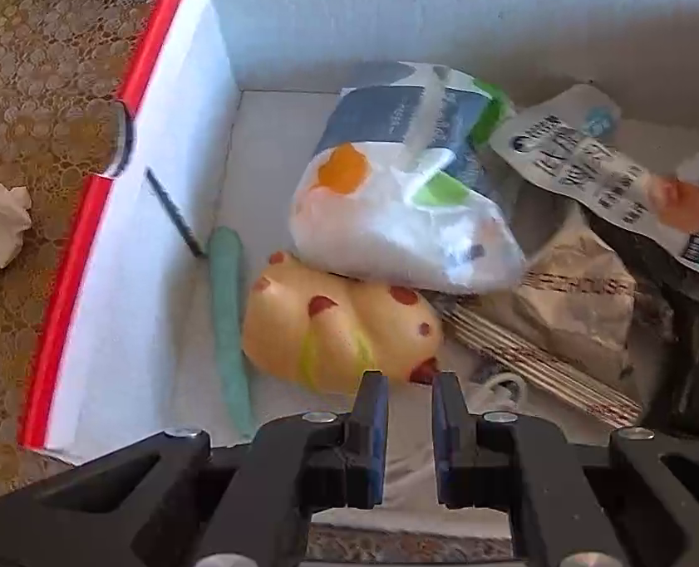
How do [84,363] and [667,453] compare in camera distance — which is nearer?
[667,453]

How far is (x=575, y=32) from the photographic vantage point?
0.809 feet

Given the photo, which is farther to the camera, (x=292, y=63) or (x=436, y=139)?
(x=292, y=63)

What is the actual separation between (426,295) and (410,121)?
0.067m

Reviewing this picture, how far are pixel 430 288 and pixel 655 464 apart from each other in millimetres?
151

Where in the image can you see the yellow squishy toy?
[333, 325]

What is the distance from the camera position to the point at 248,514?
73 millimetres

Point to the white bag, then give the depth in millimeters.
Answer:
[408,217], 213 millimeters

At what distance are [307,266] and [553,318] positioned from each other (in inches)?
3.78

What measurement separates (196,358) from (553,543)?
220 millimetres

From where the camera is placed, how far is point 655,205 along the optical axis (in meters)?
0.238

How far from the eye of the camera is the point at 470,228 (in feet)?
0.716

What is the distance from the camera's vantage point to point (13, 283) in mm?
287

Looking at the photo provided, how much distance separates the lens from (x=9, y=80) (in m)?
0.340

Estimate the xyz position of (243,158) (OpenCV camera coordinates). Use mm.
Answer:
(-53, -61, 301)

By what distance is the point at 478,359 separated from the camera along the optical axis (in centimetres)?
25.2

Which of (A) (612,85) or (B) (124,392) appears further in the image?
(A) (612,85)

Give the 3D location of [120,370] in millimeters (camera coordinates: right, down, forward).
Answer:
(-79, 30, 202)

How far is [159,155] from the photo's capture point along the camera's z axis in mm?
217
